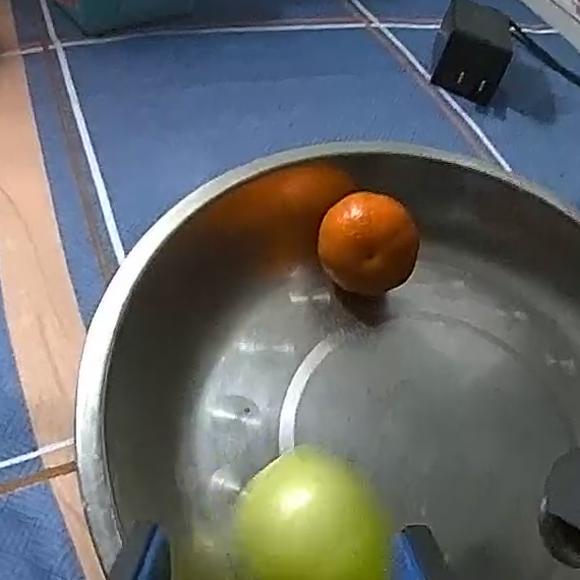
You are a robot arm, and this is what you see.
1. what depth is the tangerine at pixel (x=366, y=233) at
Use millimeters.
approx. 210 mm
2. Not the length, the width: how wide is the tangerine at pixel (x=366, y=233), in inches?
approx. 1.4 in
